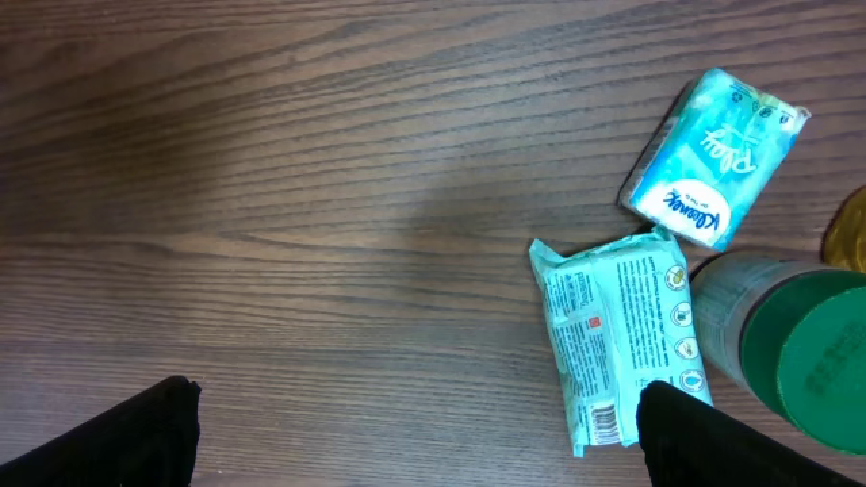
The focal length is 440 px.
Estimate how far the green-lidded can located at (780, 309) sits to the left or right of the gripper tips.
Best guess: 13.7 cm right.
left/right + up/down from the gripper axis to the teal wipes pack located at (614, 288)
Move the gripper 9.2 cm right and 4.1 cm down.
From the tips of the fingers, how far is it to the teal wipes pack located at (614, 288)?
That's about 15.4 cm.
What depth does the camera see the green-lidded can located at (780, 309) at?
It's 16.9 cm away.
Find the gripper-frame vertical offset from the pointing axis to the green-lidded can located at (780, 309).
The gripper should go 2.3 cm down.
